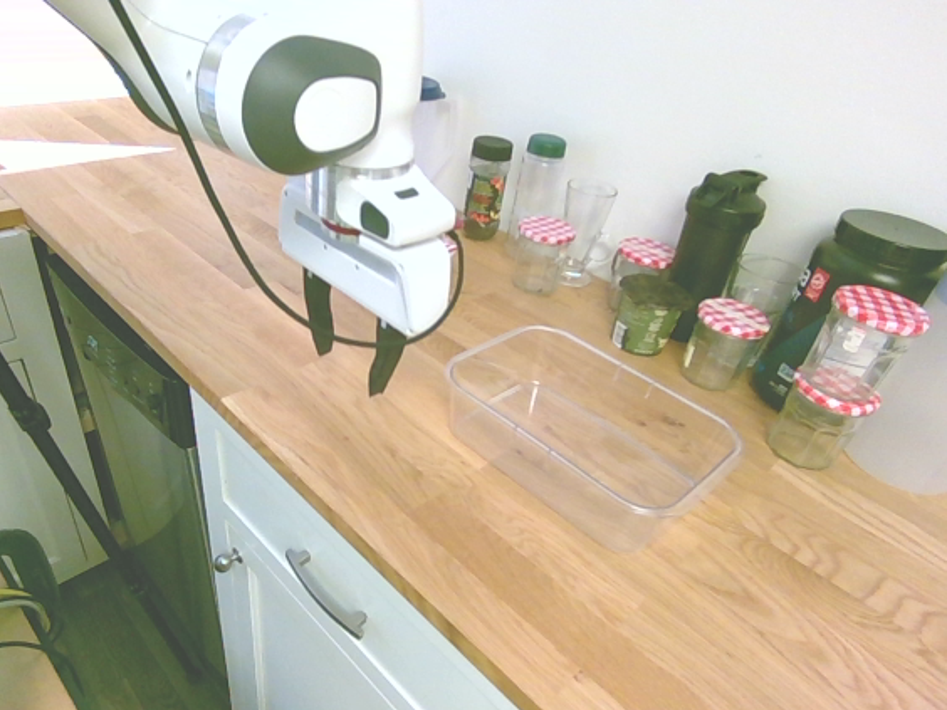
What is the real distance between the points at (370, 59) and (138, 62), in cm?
15.6
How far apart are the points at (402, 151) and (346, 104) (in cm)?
9.3
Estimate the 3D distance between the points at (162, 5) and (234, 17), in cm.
5.6
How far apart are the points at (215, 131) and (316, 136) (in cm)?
7.3
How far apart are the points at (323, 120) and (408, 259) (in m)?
0.127
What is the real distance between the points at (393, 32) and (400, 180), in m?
0.105
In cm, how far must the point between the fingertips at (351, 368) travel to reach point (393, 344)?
8.2
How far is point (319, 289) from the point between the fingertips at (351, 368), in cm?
8.6
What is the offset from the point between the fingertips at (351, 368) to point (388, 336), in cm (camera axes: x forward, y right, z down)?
-8.2, 4.1, -2.4
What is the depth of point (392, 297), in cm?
54.5
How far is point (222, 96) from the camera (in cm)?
40.7
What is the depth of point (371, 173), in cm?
50.1
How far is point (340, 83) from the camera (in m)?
0.408
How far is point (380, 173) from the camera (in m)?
0.503
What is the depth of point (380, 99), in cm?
44.3
